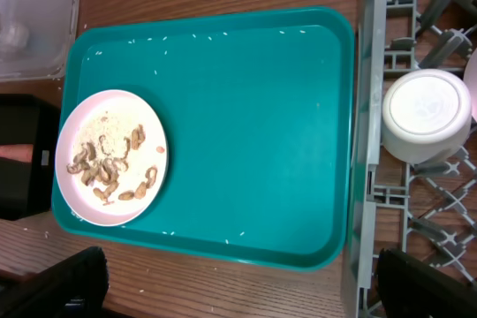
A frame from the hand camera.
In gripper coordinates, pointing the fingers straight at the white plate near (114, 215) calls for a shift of 7 inches to the left and 6 inches down.
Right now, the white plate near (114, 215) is 14 inches from the gripper tips.
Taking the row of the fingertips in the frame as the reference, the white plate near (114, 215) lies above it.
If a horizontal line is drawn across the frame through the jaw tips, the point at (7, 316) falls below it.
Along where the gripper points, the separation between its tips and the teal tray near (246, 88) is 11 inches.
